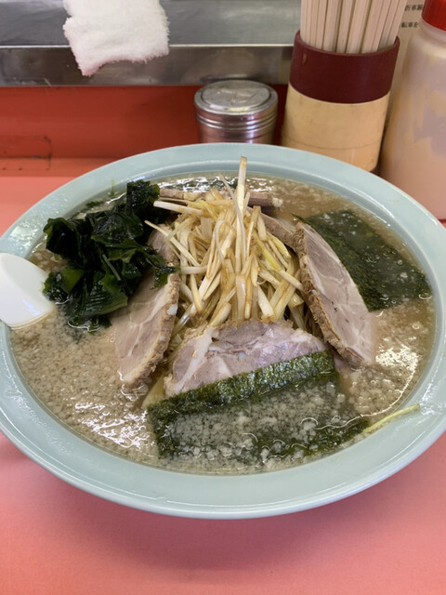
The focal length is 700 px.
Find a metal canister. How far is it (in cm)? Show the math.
Position in the image: (236, 112)
Endpoints: (195, 111), (276, 113)
Size in the image = √((276 − 195)² + (113 − 111)²) = 81 px
True size ≈ 6.1 cm
Distance from the camera = focal length × true size / size in the image = 700 × 6.1 / 81 = 52.7 cm
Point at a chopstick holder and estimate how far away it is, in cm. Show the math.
Position in the image: (339, 102)
Endpoints: (330, 156), (345, 54)
Size in the image = √((345 − 330)² + (156 − 54)²) = 103 px
True size ≈ 7.4 cm
Distance from the camera = focal length × true size / size in the image = 700 × 7.4 / 103 = 50.3 cm
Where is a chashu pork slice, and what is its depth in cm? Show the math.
Position in the image: (235, 353)
Endpoints: (164, 379), (319, 338)
Size in the image = √((319 − 164)² + (379 − 338)²) = 160 px
True size ≈ 8.7 cm
Distance from the camera = focal length × true size / size in the image = 700 × 8.7 / 160 = 38.1 cm
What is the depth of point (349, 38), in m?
0.470
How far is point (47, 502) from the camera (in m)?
0.371
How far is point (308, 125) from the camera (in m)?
0.515
